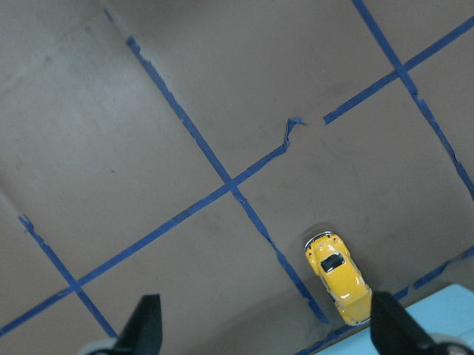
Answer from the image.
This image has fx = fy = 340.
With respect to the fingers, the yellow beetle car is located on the right.
